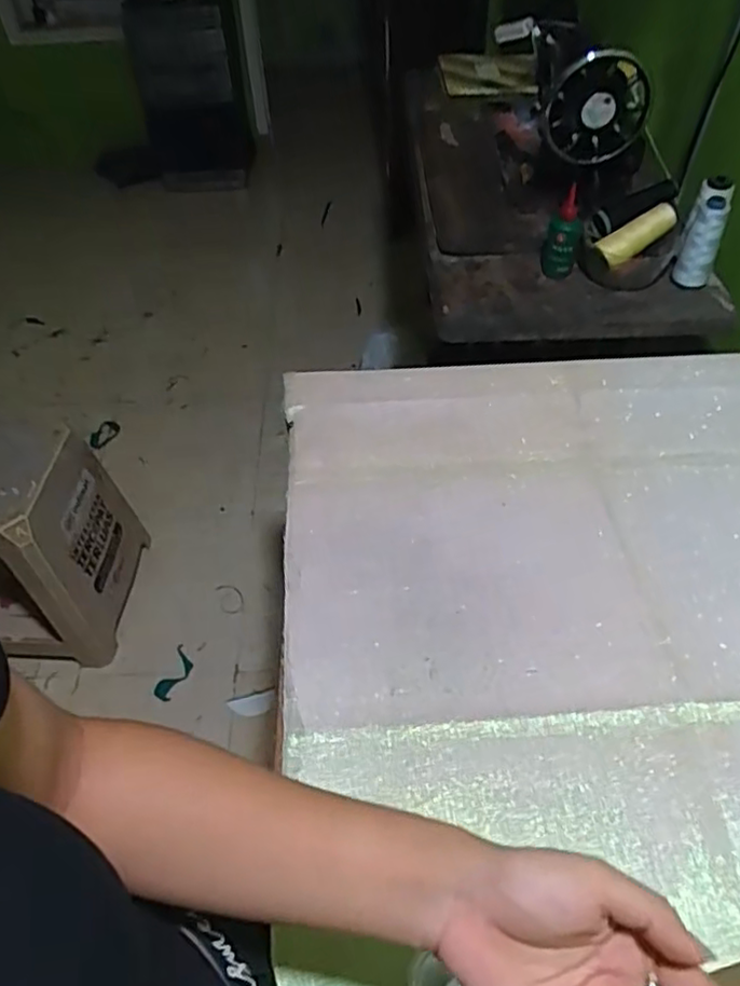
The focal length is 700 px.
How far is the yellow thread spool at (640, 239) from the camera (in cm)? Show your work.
Endpoints: (602, 256), (676, 211)
Actual span ~ 11.2 cm
Span in pixels = sqrt((676 - 602)**2 + (256 - 211)**2) = 87 px
Depth = focal length * actual span / span in pixels = 700 * 11.2 / 87 = 90.1 cm
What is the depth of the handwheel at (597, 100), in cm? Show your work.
Endpoints: (598, 48), (598, 166)
Actual span ~ 15.3 cm
Span in pixels = 166 - 48 = 118 px
Depth = focal length * actual span / span in pixels = 700 * 15.3 / 118 = 90.8 cm
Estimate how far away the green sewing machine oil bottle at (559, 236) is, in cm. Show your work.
Endpoints: (575, 182), (552, 279)
Actual span ~ 13.1 cm
Span in pixels = sqrt((575 - 552)**2 + (279 - 182)**2) = 100 px
Depth = focal length * actual span / span in pixels = 700 * 13.1 / 100 = 91.7 cm
